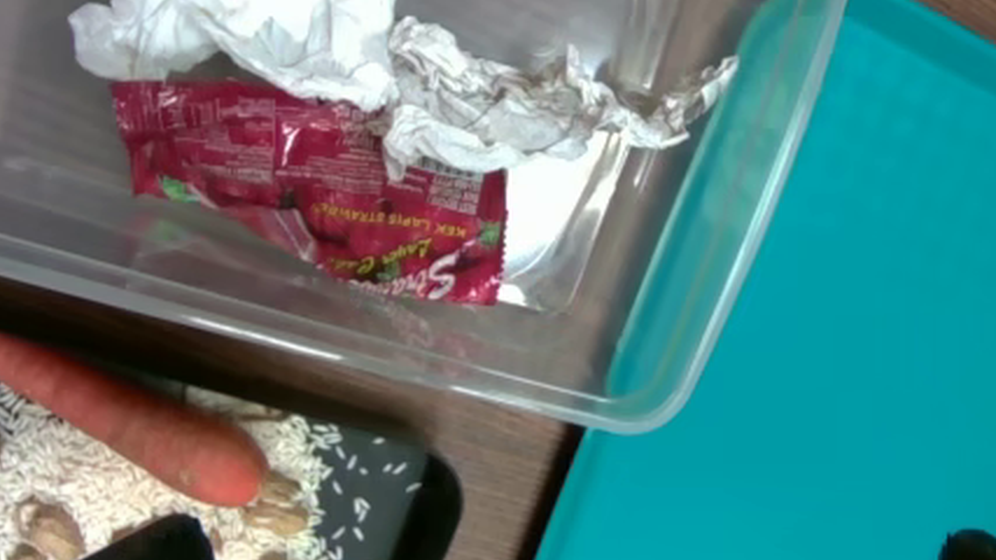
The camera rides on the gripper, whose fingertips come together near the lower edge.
(1) In the approach direction, what's the distance between the fingertips and the carrot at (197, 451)? Answer in a sentence.
Solution: Along the gripper's pointing direction, the carrot lies ahead of the fingertips by 14.5 centimeters.
(2) How far do the fingertips need to slide left or right to match up with the carrot? Answer in a sentence.
Solution: To line the gripper up with the carrot, it needs to move 13.5 centimeters left.
